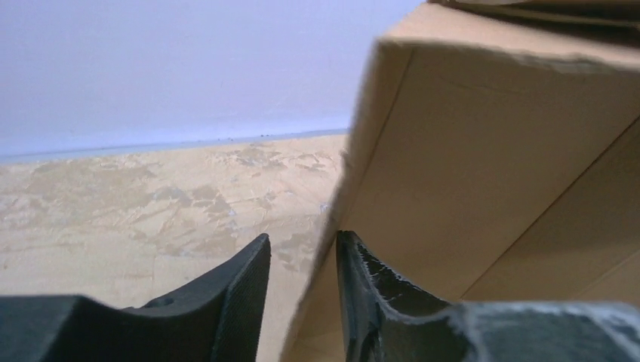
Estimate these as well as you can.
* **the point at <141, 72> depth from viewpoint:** 36.9 cm.
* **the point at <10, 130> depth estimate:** 34.8 cm.
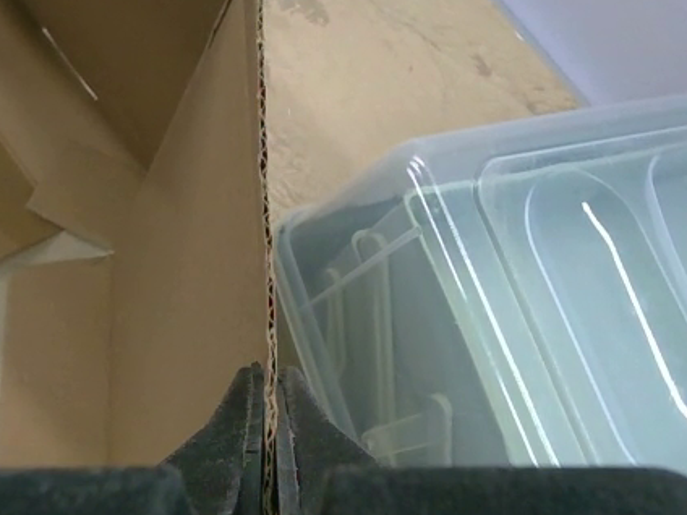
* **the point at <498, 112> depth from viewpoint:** 61.8 cm.
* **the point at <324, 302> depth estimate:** 32.9 cm.
